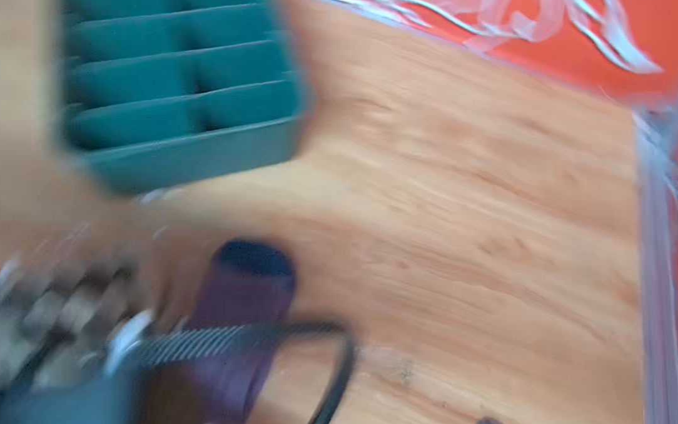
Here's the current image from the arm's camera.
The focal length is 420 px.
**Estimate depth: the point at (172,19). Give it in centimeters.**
48.8 centimeters.

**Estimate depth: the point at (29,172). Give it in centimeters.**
45.7 centimeters.

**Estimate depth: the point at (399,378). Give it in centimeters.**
39.1 centimeters.

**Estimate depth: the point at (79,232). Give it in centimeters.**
43.3 centimeters.

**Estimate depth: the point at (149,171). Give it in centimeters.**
42.4 centimeters.

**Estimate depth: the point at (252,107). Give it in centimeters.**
46.1 centimeters.

